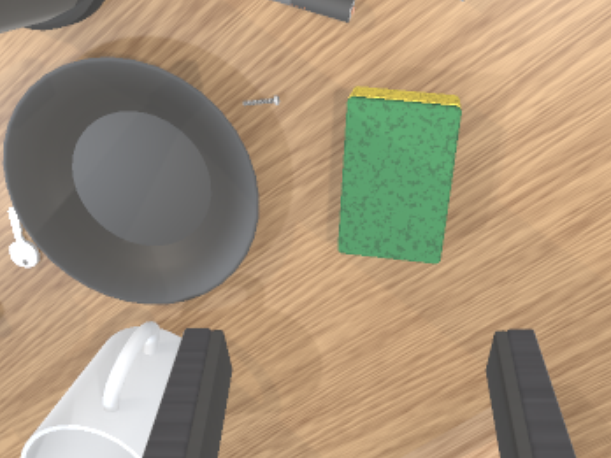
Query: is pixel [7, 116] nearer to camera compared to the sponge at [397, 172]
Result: No.
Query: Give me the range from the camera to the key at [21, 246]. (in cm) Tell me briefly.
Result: Estimated at 47.8 centimetres.
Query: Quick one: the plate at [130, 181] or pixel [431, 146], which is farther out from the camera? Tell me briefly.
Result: the plate at [130, 181]
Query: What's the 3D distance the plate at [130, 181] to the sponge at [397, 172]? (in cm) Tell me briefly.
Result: Best guess: 18.2 centimetres.
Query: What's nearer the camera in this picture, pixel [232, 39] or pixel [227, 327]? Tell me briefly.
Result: The nearer one is pixel [232, 39].
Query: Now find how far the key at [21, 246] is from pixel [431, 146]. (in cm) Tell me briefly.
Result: It's about 30.3 centimetres.
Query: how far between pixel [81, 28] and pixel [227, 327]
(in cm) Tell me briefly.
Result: About 22.4 centimetres.
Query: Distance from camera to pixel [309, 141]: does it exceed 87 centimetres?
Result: No.
